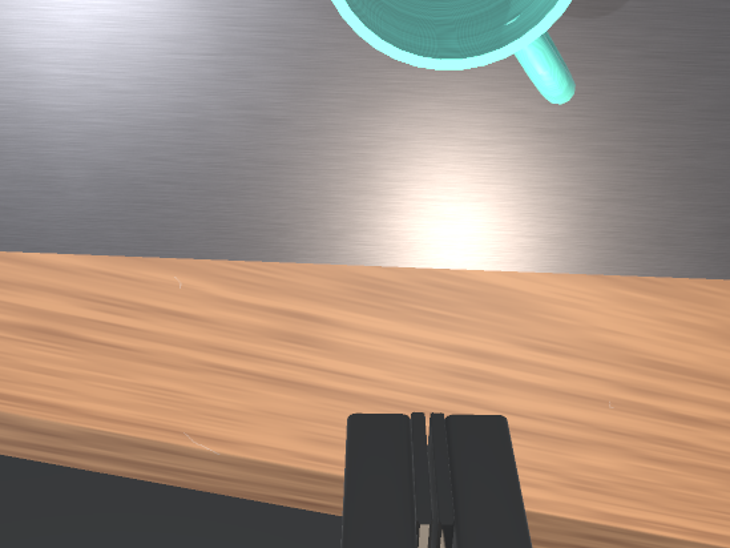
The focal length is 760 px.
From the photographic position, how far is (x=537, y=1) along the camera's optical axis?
0.207m

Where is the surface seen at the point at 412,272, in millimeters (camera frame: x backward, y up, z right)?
(-363, 1, 23)

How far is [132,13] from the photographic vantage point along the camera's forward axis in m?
0.294

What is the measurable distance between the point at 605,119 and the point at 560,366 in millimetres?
139

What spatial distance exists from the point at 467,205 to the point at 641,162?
3.02 inches

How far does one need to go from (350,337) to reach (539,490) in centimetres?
16.1

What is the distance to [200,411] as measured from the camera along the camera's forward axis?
423mm

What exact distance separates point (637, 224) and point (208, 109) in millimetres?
197

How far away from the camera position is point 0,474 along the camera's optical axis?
623 millimetres

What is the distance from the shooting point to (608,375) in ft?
1.306

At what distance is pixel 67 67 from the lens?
0.308m

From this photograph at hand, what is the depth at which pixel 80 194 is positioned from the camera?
34.3 centimetres

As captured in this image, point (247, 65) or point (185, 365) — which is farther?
point (185, 365)

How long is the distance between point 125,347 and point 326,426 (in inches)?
4.62

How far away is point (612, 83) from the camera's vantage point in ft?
0.998

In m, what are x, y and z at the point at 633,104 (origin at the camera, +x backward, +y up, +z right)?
(-0.309, 0.070, 0.111)

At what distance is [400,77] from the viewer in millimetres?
306

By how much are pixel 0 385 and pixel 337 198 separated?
0.222m

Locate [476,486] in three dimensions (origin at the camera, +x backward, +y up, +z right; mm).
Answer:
(-115, -32, 17)
